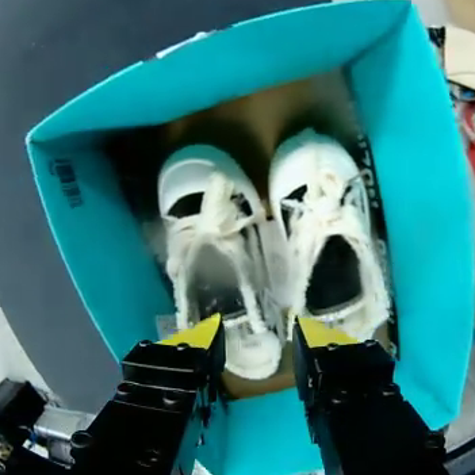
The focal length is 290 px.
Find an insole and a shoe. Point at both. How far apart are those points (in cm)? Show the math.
Insole: at (336, 284), depth ≈ 24.2 cm
Shoe: at (210, 206), depth ≈ 23.8 cm
Offset across the image ≈ 12.9 cm
Depth offset = 24.2 - 23.8 = 0.4 cm
Total distance = sqrt(offset across the image^2 + depth offset^2) = sqrt(12.9^2 + 0.4^2) = 12.9 cm
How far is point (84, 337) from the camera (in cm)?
35.7
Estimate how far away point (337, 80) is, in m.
0.280
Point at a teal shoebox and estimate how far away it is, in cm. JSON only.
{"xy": [375, 41], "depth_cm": 19.3}
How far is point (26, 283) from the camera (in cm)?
34.2
